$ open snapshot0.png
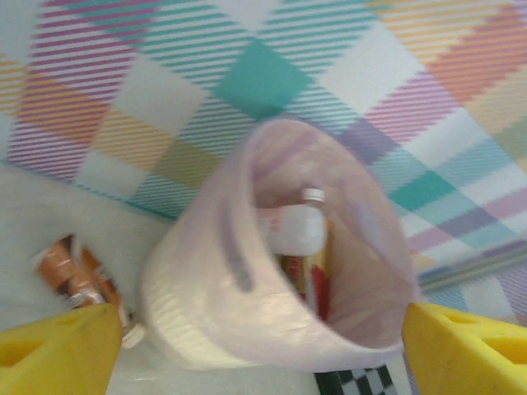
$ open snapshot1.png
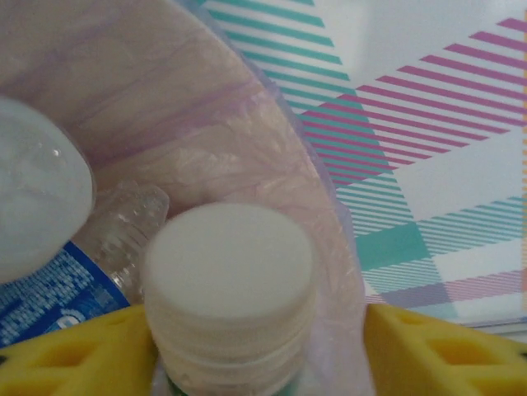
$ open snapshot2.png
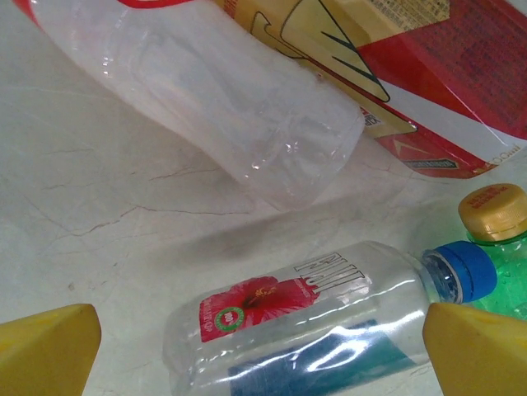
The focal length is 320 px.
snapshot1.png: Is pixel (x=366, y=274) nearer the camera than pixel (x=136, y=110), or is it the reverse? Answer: pixel (x=136, y=110)
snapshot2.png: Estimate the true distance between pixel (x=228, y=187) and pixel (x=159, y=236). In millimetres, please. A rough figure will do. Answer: roughly 45 millimetres
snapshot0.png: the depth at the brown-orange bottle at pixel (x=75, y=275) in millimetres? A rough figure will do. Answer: roughly 377 millimetres
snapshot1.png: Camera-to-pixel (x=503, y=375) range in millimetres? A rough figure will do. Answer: roughly 57 millimetres
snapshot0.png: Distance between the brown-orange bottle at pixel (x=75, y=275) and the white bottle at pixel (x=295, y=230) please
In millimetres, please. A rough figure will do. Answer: roughly 262 millimetres
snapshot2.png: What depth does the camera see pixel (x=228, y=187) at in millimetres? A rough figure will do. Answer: roughly 175 millimetres
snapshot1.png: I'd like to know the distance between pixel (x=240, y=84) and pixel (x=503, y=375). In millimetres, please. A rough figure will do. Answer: roughly 156 millimetres
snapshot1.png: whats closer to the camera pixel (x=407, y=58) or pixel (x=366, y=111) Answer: pixel (x=407, y=58)
